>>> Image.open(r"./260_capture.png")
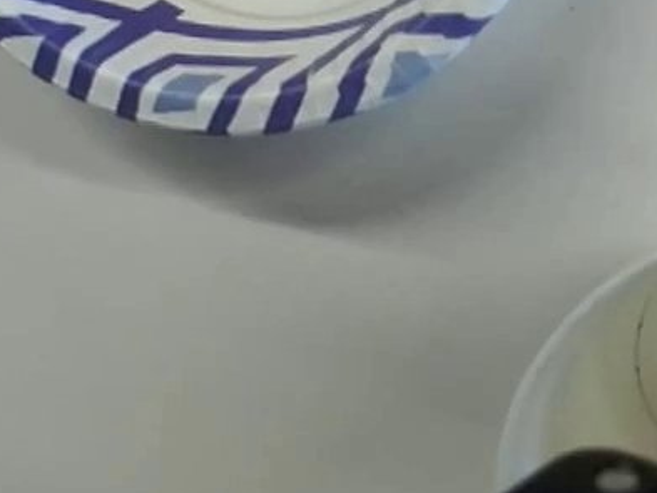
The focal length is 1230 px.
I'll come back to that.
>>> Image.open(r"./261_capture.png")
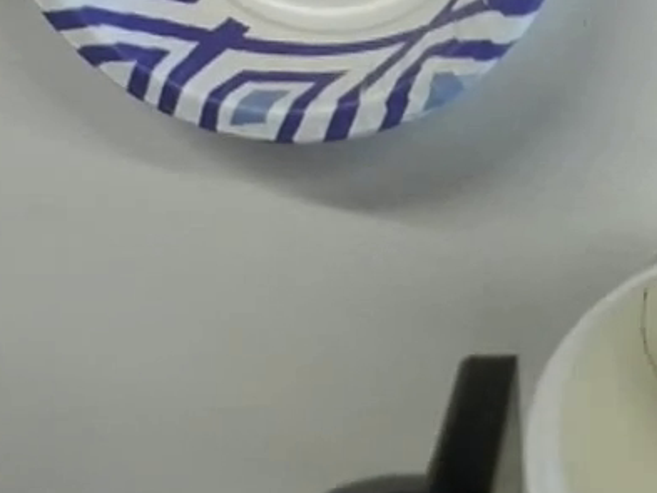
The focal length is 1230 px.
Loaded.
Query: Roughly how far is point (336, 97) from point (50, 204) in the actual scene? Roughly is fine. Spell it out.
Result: Four inches.
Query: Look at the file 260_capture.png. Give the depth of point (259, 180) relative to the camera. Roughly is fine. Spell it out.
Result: Twelve inches.
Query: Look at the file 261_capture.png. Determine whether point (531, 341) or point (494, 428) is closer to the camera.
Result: Point (494, 428).
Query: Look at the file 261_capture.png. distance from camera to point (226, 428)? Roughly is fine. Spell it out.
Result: Fifteen inches.
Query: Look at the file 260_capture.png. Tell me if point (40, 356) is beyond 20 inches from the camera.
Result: No.
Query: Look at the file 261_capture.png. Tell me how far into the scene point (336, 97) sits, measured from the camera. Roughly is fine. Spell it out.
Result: Twelve inches.
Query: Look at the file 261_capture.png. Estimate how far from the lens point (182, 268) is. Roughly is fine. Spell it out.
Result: Fifteen inches.
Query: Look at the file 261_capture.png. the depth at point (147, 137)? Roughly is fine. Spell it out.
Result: Fourteen inches.
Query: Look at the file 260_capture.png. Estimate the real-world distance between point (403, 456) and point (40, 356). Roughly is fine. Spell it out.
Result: Four inches.
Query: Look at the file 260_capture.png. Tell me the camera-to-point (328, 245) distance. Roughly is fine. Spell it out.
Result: Twelve inches.
